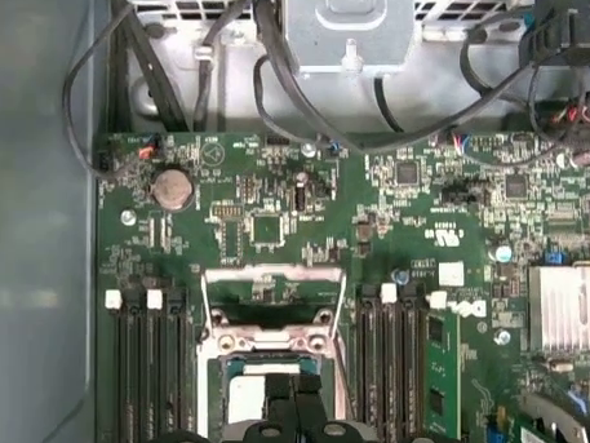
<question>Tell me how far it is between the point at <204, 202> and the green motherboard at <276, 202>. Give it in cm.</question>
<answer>approx. 3.8 centimetres</answer>
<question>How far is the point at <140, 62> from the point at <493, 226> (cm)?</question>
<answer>approx. 20.8 centimetres</answer>
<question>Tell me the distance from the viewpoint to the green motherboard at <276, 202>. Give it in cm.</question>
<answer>approx. 26.8 centimetres</answer>
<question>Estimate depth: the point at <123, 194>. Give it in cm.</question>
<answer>approx. 26.2 centimetres</answer>
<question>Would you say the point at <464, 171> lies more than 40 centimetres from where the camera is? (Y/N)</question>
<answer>N</answer>
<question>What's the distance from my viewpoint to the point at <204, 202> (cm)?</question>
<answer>approx. 26.5 centimetres</answer>
